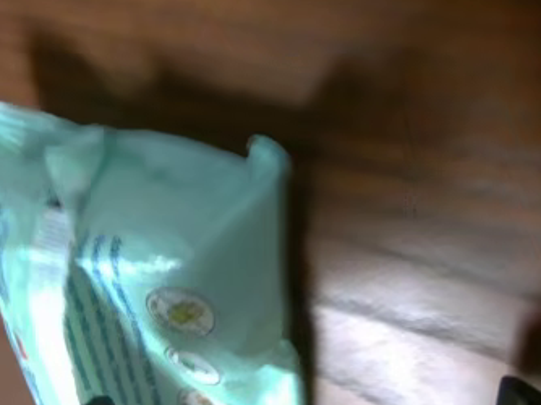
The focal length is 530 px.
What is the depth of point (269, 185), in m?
0.101
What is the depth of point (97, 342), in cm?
10.3
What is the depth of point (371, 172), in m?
0.096
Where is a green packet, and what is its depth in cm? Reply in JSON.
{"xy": [130, 235], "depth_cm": 9.6}
